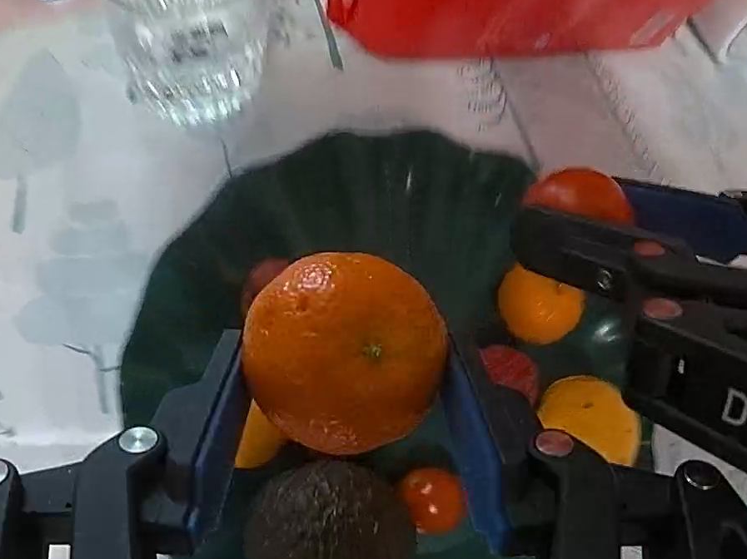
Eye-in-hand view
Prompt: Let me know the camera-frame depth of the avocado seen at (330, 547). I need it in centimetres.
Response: 13.2 cm

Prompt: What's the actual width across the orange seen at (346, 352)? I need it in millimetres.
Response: 45 mm

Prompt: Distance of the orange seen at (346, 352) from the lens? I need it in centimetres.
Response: 10.0 cm

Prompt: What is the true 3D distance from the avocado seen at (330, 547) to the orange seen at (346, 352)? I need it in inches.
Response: 3.2 in

